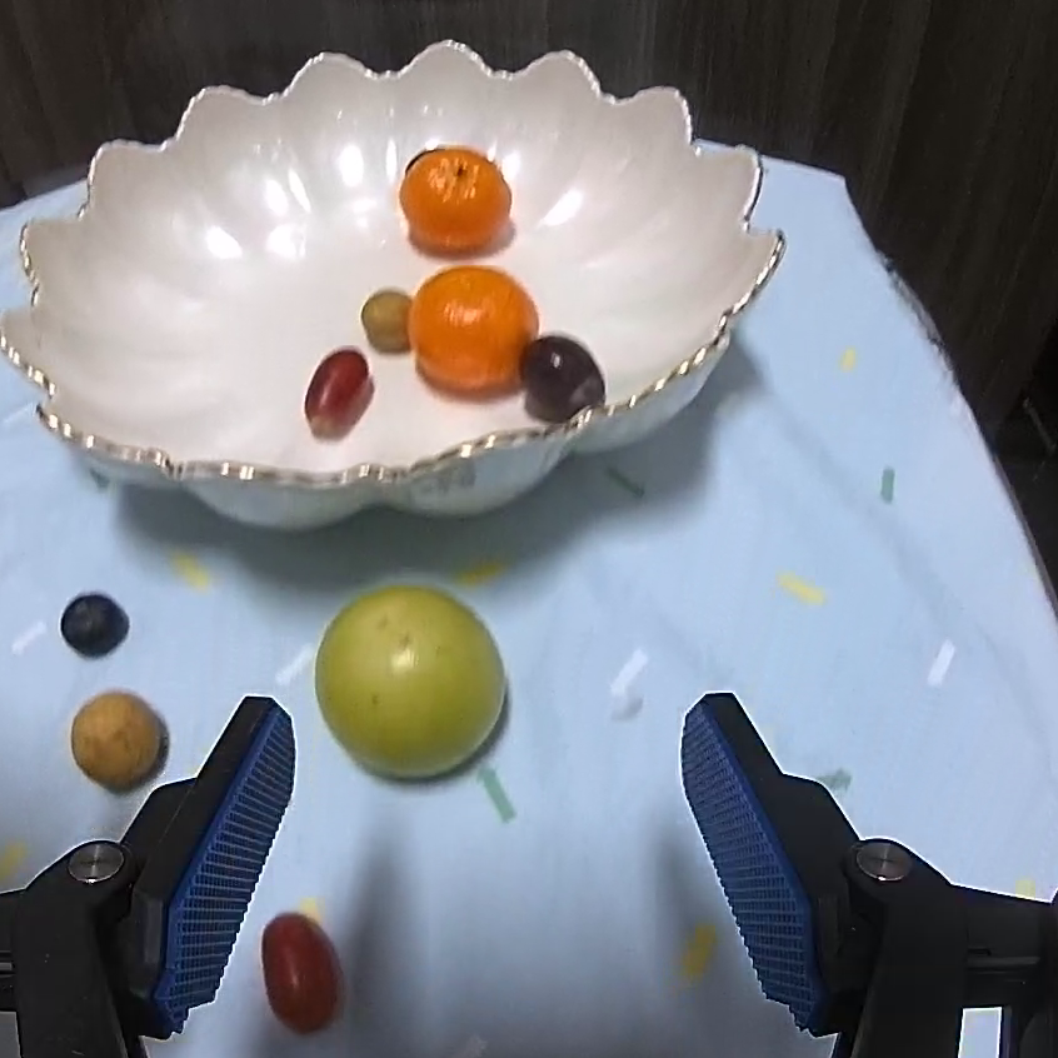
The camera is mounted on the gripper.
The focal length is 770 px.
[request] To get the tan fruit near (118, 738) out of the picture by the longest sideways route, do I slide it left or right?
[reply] Right
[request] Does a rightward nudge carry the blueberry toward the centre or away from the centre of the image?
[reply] Toward the centre
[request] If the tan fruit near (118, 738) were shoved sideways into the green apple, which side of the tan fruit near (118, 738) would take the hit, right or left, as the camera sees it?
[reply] Right
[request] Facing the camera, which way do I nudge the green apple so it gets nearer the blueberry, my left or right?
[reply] Right
